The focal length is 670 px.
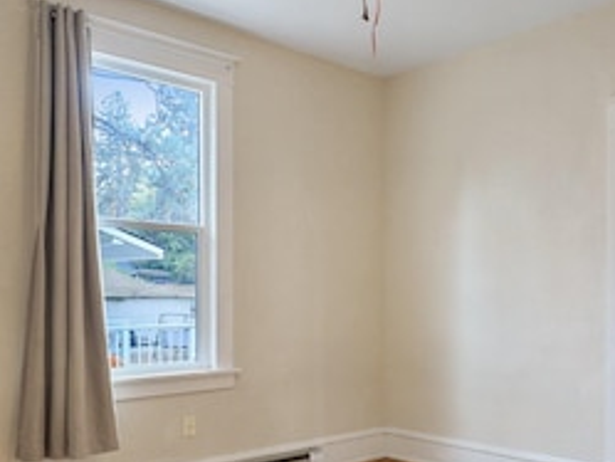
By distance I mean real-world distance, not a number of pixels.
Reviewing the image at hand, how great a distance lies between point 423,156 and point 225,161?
4.55ft

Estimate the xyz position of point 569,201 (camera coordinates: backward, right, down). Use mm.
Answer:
(-3875, 1584, -188)

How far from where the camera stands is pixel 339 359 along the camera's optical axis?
4.88m

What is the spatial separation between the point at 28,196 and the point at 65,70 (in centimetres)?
66

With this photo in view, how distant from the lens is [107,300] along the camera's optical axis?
4136mm

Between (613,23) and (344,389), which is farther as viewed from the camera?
(344,389)

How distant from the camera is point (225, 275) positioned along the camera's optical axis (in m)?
4.45

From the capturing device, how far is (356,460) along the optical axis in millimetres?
4818

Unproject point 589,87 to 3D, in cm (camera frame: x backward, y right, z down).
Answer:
(-380, 165, -85)

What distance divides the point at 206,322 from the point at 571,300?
2.28 meters

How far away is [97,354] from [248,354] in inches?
39.2

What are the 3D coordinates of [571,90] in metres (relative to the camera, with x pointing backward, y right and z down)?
(-3.91, 1.59, -0.85)

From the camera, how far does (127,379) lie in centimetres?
404

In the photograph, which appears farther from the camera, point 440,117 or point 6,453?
point 440,117

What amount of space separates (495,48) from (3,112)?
2801 mm

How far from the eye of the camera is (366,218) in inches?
203

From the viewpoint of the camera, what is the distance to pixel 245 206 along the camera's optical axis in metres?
4.60

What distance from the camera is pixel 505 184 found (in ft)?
14.1

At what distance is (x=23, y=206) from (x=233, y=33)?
1671 mm

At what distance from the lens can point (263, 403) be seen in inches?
177
